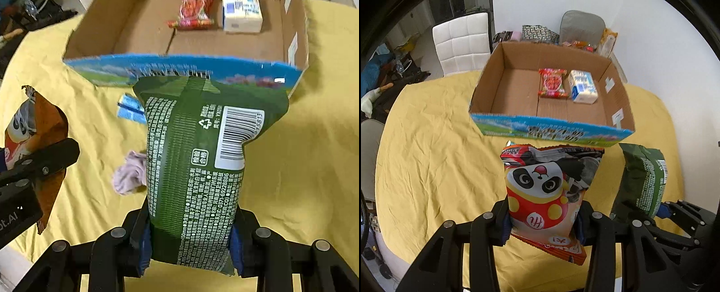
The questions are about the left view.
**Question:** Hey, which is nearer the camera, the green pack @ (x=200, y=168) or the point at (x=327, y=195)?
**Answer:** the green pack @ (x=200, y=168)

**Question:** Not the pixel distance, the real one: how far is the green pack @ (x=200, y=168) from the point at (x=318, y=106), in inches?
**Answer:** 9.9 in

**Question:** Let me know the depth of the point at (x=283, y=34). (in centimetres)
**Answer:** 25.9 cm

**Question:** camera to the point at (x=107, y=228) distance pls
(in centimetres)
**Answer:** 29.0 cm

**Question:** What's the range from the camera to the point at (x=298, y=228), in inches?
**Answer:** 8.6 in

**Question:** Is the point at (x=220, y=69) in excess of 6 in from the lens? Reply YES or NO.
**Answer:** YES

